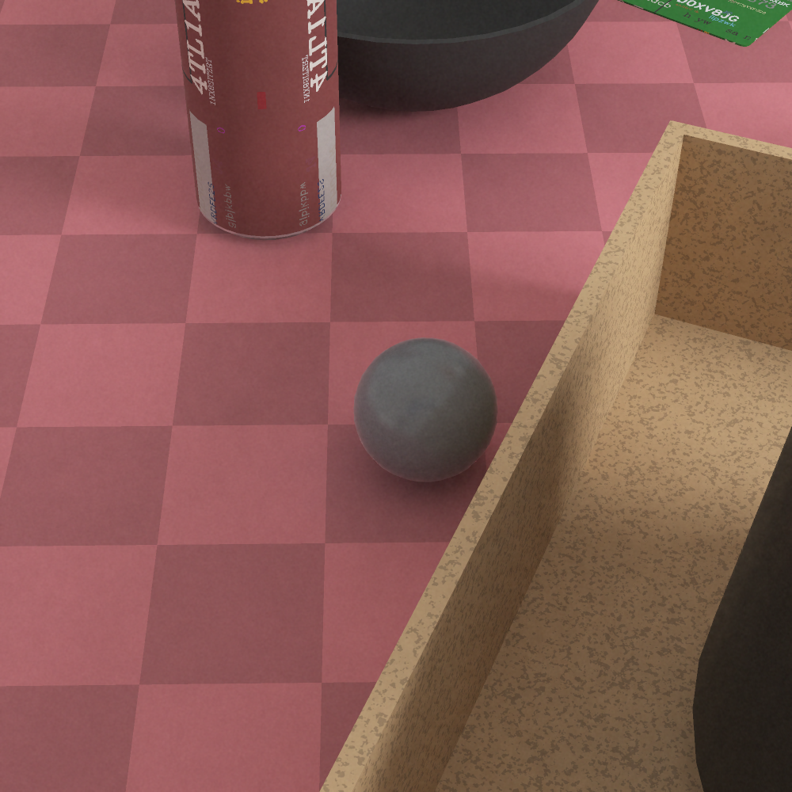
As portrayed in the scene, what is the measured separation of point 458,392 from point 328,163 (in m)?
0.134

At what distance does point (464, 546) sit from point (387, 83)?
0.259 meters

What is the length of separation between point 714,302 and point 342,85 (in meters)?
0.166

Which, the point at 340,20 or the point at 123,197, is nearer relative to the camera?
the point at 123,197

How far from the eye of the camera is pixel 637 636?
1.347ft

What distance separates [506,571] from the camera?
384 millimetres

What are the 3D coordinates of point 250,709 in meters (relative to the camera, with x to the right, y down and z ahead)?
(-0.038, 0.083, 0.397)

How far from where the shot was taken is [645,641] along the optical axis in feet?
1.343

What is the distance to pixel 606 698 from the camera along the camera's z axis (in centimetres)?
39.6

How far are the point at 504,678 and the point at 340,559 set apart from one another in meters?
0.062

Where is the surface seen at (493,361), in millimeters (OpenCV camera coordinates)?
(32, -11, 494)

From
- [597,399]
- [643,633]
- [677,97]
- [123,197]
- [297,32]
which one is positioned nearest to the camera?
[643,633]

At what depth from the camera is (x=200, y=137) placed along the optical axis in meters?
0.515

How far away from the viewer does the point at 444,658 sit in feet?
1.122

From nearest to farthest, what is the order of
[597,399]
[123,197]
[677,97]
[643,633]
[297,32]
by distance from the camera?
1. [643,633]
2. [597,399]
3. [297,32]
4. [123,197]
5. [677,97]

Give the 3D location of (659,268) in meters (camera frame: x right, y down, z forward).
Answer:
(0.085, -0.041, 0.487)

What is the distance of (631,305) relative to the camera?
455 millimetres

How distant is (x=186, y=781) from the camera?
381 mm

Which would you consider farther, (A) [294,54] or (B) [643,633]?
(A) [294,54]

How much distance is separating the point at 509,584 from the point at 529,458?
0.041m

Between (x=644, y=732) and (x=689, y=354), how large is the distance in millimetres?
148

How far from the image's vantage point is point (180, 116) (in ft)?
1.956

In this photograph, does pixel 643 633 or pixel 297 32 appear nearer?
pixel 643 633
